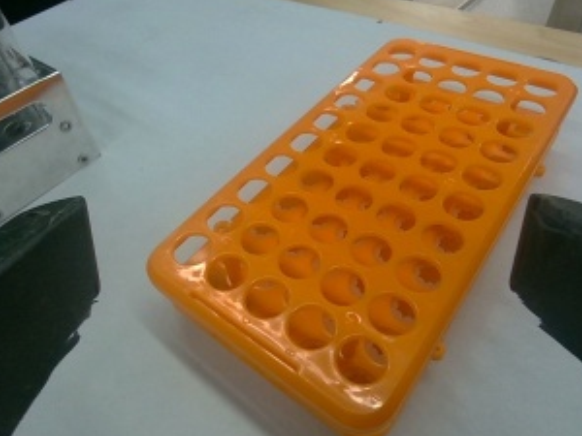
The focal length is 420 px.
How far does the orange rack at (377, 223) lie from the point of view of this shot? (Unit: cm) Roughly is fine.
About 20cm.
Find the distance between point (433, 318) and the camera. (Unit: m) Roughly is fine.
Close to 0.16m.
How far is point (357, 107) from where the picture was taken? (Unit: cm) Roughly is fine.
Maybe 26cm.
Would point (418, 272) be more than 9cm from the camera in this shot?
Yes
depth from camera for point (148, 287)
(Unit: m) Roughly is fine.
Estimated at 0.24m.
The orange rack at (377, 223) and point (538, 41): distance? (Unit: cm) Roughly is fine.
My estimate is 35cm.
